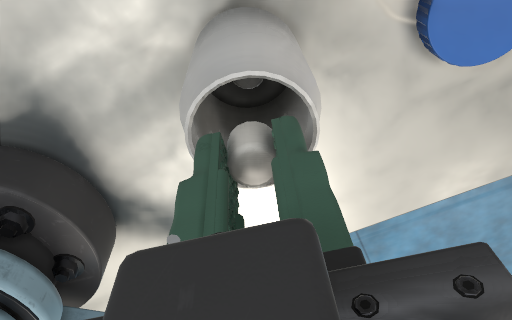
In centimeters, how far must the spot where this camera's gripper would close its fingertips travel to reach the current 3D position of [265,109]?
10.5

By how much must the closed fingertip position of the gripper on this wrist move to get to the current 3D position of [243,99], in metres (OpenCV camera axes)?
(-0.008, -0.040, 0.105)

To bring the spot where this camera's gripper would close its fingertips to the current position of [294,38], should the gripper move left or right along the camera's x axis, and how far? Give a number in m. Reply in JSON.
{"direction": "right", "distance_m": 0.024}

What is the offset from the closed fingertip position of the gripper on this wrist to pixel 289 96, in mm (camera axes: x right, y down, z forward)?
(23, -39, 87)

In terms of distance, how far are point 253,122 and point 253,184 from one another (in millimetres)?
26

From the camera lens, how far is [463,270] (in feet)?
0.216

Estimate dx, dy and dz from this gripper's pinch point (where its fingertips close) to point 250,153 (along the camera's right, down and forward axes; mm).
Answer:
(-1, 1, -16)

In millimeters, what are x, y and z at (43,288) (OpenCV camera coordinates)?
(-141, 85, 244)

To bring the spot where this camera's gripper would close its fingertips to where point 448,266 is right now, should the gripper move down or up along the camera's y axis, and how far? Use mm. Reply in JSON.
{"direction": "down", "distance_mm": 23}

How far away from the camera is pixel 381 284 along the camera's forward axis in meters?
0.067

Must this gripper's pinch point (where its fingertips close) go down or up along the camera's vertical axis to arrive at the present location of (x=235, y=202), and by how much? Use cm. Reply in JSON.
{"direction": "down", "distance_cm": 2.1}

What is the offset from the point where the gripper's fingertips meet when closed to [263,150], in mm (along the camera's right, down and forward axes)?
(4, 0, -16)

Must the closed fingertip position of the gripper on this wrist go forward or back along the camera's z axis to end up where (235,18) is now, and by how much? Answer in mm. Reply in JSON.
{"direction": "forward", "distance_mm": 48}

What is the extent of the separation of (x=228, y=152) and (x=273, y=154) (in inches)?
0.75

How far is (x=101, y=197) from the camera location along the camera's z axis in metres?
0.307

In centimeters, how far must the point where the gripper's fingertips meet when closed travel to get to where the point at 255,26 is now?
7.3

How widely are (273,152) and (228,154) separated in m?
0.019

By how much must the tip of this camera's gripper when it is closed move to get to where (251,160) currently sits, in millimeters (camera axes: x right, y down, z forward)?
(-1, 4, -14)

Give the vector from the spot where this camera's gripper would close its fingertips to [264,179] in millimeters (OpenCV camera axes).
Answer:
(5, 11, -8)

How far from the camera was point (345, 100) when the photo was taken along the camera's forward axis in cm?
27.1
